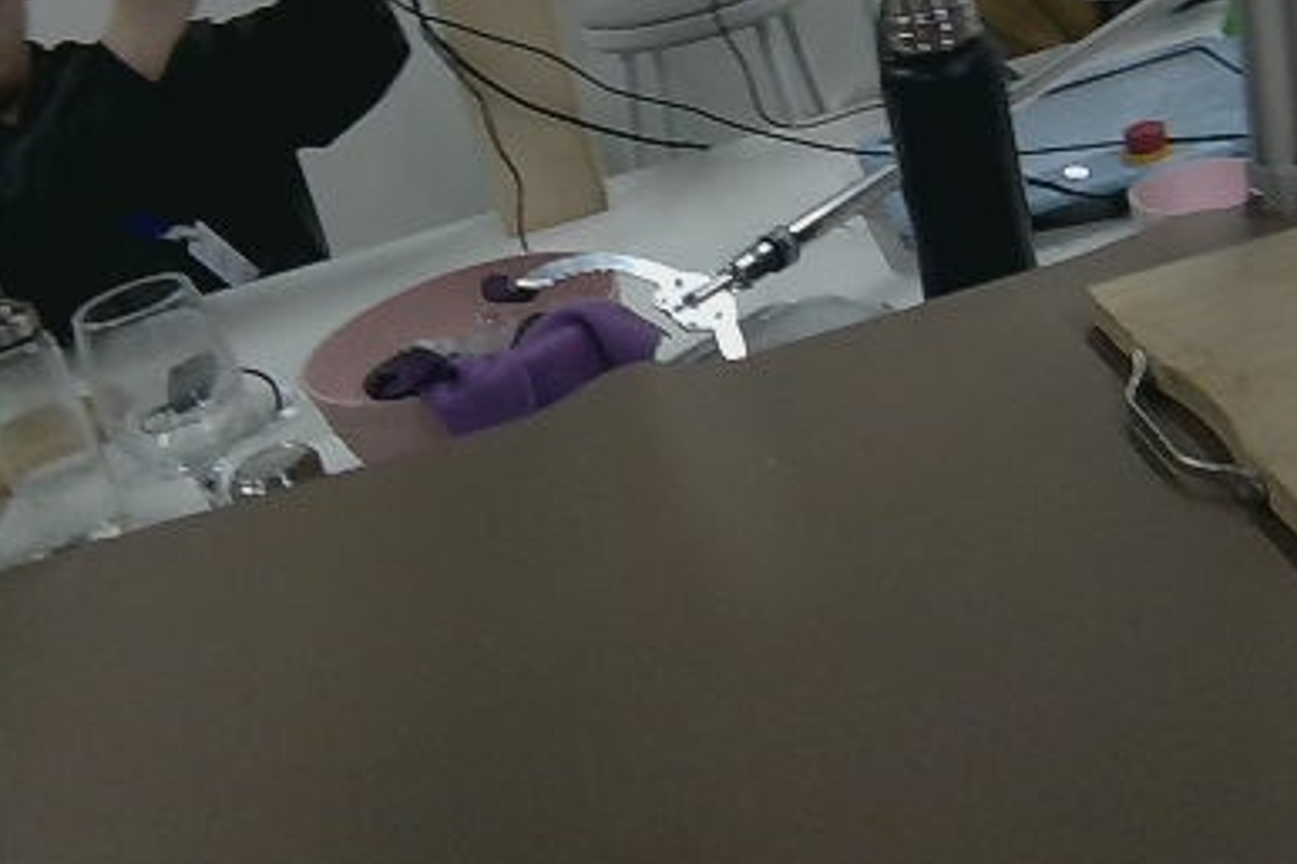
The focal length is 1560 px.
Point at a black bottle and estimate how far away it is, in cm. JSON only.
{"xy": [945, 92], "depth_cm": 77.3}
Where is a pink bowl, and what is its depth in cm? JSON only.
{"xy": [445, 310], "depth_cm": 94.2}
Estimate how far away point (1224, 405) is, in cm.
52.3
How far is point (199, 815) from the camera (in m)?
0.496
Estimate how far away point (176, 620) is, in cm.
61.1
